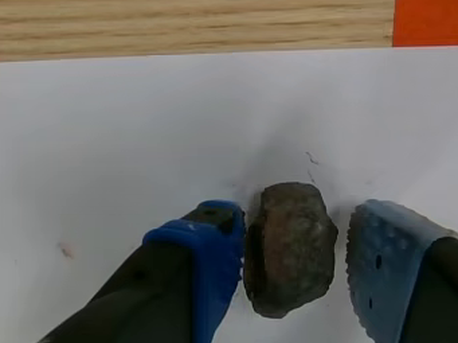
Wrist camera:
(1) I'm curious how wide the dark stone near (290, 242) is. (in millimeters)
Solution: around 21 mm
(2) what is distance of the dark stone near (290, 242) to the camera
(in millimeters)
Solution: around 121 mm
